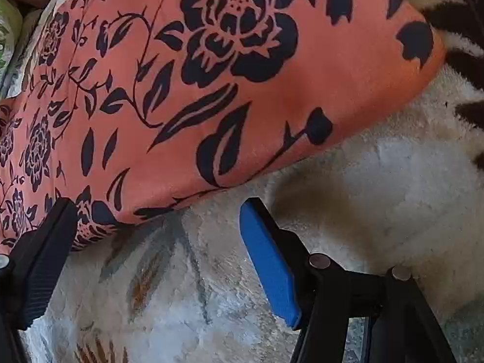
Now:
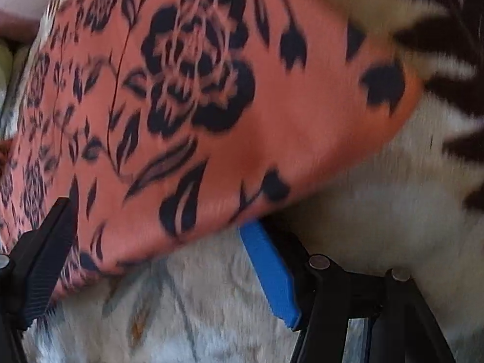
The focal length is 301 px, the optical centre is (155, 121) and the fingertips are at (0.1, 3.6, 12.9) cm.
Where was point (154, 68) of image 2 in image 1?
[193, 22]
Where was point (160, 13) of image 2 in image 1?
out of view
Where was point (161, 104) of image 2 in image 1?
[197, 55]
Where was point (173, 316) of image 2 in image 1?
[184, 276]
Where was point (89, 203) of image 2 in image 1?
[107, 154]
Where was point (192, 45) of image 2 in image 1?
[235, 2]
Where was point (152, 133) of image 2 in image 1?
[186, 82]
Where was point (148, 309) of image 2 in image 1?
[155, 270]
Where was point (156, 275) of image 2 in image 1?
[168, 233]
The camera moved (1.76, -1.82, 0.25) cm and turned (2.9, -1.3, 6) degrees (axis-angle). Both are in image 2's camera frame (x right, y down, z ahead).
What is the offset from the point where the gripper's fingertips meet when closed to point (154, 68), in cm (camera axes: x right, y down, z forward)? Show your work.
Match in image 1: (193, 22)
Lens distortion: small
Without the rotation = (193, 22) rotated by (-2.9, 1.3, -6) degrees = (190, 35)
Shift in x = 190 - 154 = 36 px
Pixels from centre = 190 - 155 = 35 px
Depth = (focal length * move right - pixels from centre * move ahead) / shift = (301 * 1.76 - 35 * 0.25) / 36 = (529.76 - 8.75) / 36 = 521.01 / 36 = 14.5 cm
Right of the camera = (x - centre x) * depth / focal length = (154 - 155) * 14.5 / 301 = 0.0 cm
Down from the camera = (y - centre y) * depth / focal length = (68 - 121) * 14.5 / 301 = -2.6 cm
Offset = (right, down, depth) - fingertips = (0.0, -2.6, 14.5) - (0.1, 3.6, 12.9) = (-0.1, -6.2, 1.6) cm
Between the fingers? no
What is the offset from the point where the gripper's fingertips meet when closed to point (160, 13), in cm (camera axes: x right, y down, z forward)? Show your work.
Match in image 1: out of view, so can't triangulate
Estimated depth: about 14.1 cm
Right of the camera: about 0.3 cm
Down from the camera: about -5.3 cm
Offset = (right, down, depth) - fingertips = (0.3, -5.3, 14.1) - (0.1, 3.6, 12.9) = (0.2, -8.9, 1.2) cm
Between the fingers? no
